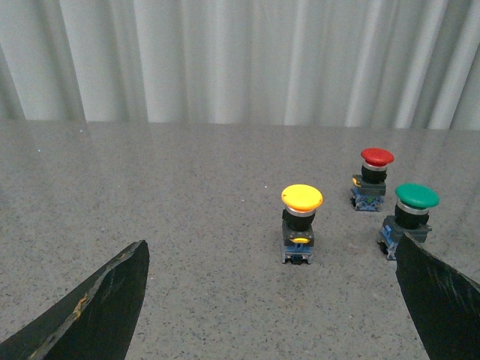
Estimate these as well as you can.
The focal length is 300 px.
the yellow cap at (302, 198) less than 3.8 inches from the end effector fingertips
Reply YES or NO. NO
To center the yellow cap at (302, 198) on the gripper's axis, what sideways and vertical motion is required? right 2.0 inches, then down 3.3 inches
